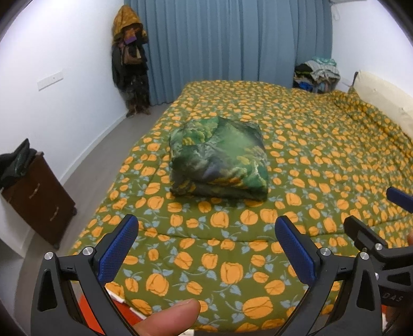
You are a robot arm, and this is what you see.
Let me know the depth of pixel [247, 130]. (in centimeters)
46.0 centimeters
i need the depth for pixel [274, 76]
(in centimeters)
195.8 centimeters
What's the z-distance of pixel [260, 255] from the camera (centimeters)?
27.1 centimeters
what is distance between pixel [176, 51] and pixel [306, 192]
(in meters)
2.458 meters
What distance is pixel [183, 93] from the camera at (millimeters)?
1129 millimeters
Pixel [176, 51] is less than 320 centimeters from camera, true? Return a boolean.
true
